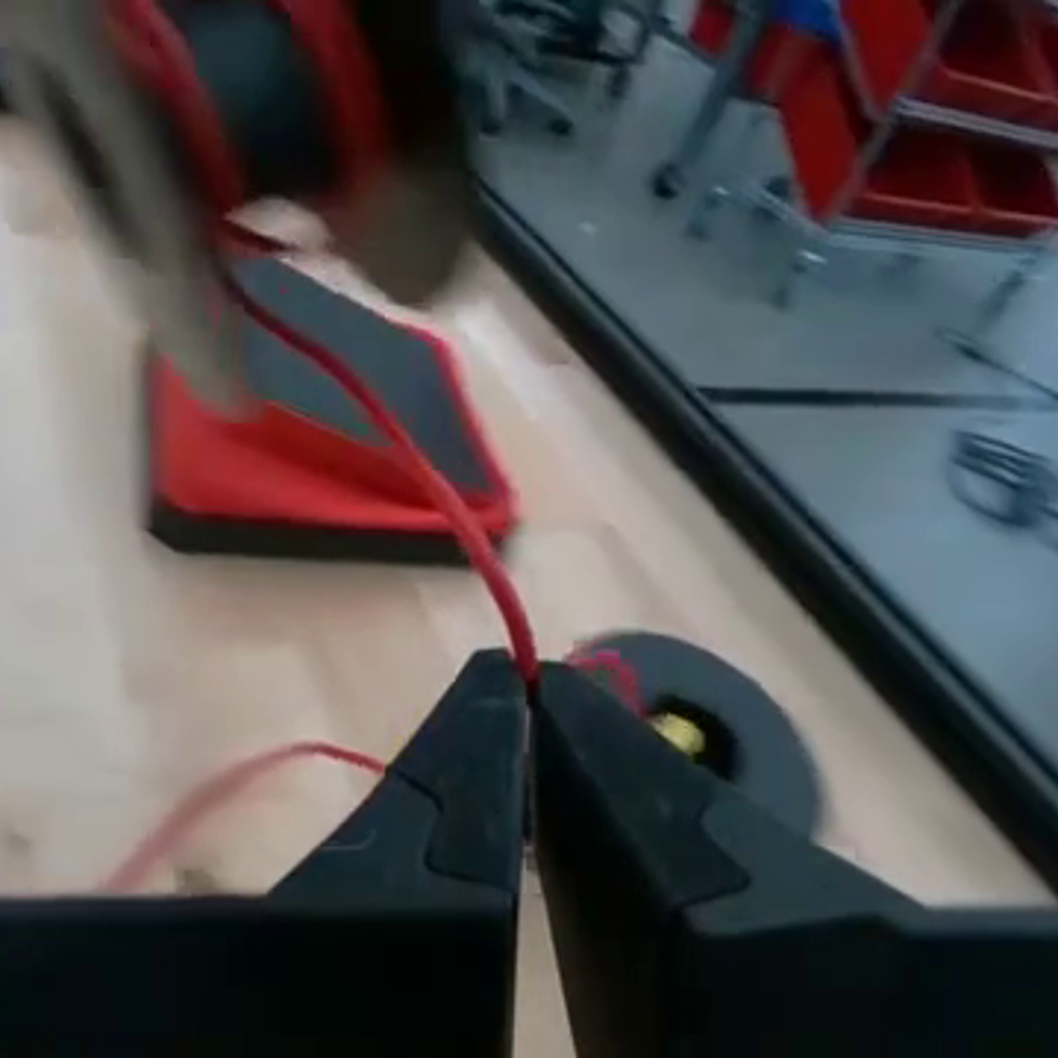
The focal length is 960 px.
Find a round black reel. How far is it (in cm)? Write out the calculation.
Position in the image: (756, 750)
Edges: (631, 632), (821, 812)
Apparent span = sqrt((821 - 631)^2 + (812 - 632)^2) = 262 px
True span ≈ 6.0 cm
Distance = focal length * true span / apparent span = 960 * 6.0 / 262 = 22.0 cm
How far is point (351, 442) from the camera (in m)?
0.265
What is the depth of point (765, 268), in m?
2.962
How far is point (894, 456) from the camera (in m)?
2.216
